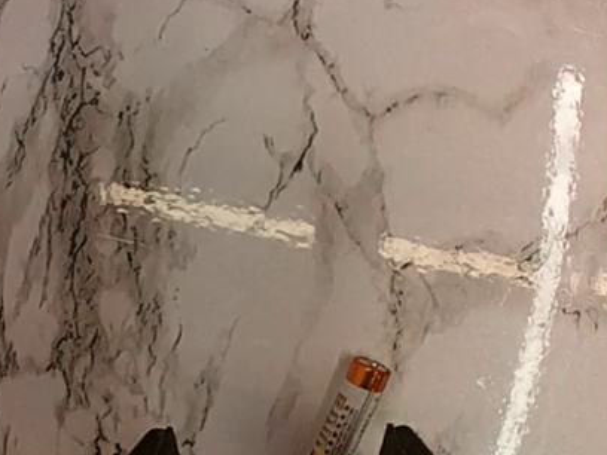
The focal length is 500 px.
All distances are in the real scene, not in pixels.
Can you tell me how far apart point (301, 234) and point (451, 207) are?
0.132 feet

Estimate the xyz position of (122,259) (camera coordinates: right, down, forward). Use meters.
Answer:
(-0.051, 0.010, 0.136)

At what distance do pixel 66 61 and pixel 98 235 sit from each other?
0.186 feet

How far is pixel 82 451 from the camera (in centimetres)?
13.6

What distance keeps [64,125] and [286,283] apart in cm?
8.2

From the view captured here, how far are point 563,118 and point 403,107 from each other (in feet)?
0.152

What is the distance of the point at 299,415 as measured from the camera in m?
0.131

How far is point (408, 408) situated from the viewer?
12.8 centimetres

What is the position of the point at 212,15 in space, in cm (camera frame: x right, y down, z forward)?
(-2.6, -6.2, 13.6)

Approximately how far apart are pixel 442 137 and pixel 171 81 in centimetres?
7.7

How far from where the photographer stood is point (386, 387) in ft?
0.423

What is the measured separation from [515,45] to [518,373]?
91 mm

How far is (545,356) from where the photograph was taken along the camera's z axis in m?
0.125

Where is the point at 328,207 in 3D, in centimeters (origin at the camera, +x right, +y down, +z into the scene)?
(0.6, -0.5, 13.2)

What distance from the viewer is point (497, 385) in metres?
0.126

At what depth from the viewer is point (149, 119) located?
5.38 inches

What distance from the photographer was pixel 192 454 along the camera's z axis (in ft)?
0.437

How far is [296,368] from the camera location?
13.1cm
